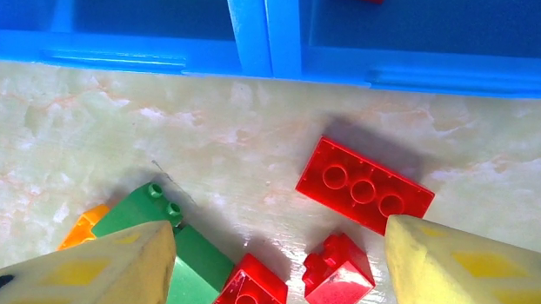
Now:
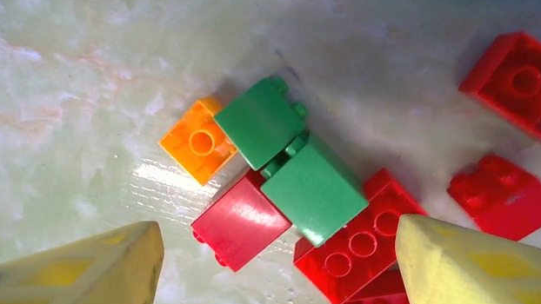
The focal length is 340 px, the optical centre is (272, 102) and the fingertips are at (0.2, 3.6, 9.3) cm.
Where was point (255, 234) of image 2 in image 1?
out of view
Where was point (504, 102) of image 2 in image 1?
[323, 194]
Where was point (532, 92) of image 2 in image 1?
[342, 184]
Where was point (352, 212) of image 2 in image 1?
[206, 302]
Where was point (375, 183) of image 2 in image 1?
[242, 266]
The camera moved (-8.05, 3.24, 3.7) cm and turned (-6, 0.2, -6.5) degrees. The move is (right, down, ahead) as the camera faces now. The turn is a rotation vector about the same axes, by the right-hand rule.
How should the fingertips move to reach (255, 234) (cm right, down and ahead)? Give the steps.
Match in image 1: out of view, so can't triangulate
Depth by eye ≈ 15.7 cm
Right of the camera = (x − centre x) × depth / focal length = (255 − 272) × 15.7 / 340 = -0.8 cm
Down from the camera = (y − centre y) × depth / focal length = (234 − 102) × 15.7 / 340 = 6.1 cm
Offset = (right, down, depth) − fingertips = (-0.8, 6.1, 15.7) − (0.2, 3.6, 9.3) = (-1.0, 2.5, 6.4) cm
Would the fingertips close on that exact spot? no
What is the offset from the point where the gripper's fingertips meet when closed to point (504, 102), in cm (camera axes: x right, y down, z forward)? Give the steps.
Match in image 1: (323, 194)
Lens distortion: small
Corrected for the turn = (323, 194) rotated by (6, -0.2, 6.5) degrees = (312, 162)
Disparity in x = 312 − 504 = -192 px
Pixels from centre = 312 − 272 = 40 px
Depth = (focal length × move right − pixels from centre × move ahead) / disparity = (340 × (-8.05) − 40 × 3.7) / (-192) = (-2737 − 148) / (-192) = -2885 / (-192) = 15.0 cm
Right of the camera = (x − centre x) × depth / focal length = (504 − 272) × 15.0 / 340 = 10.2 cm
Down from the camera = (y − centre y) × depth / focal length = (102 − 102) × 15.0 / 340 = 0.0 cm
Offset = (right, down, depth) − fingertips = (10.2, 0.0, 15.0) − (0.2, 3.6, 9.3) = (10.0, -3.6, 5.7) cm
Would the fingertips close on that exact spot? no
